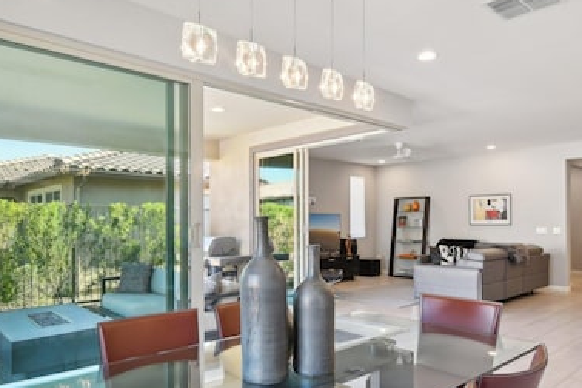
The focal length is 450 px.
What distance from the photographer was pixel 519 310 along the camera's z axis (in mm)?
6235

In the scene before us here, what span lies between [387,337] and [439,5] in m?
2.16

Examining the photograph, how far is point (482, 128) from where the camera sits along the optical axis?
6.82 meters

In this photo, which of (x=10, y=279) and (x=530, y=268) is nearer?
(x=10, y=279)

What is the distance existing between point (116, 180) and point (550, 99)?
4.83 meters

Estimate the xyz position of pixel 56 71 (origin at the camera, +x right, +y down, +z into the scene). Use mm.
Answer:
(-1411, -724, 2730)

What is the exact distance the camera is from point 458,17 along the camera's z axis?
3.21m

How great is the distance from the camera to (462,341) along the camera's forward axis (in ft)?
7.06

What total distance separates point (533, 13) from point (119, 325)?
3.23 meters

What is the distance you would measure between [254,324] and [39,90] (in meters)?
2.08

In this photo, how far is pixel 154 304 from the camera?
3.04 meters

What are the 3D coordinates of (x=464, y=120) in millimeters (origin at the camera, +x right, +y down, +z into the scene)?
(2384, -984, 6282)

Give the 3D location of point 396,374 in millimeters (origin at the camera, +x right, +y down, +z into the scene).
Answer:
(418, 722, 1718)

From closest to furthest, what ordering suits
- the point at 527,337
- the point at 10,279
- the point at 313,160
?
the point at 10,279, the point at 527,337, the point at 313,160

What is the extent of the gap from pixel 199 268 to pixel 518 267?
5738mm

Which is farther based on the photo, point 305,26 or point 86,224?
point 305,26

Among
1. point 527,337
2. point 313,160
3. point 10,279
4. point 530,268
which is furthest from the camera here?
point 313,160

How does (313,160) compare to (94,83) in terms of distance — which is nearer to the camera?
(94,83)

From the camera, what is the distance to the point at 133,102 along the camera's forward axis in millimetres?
3029

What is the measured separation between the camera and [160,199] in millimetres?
3113

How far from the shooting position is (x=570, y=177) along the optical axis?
27.6 ft

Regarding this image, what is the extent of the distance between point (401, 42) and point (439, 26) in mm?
335

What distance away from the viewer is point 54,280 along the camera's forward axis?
8.70 feet
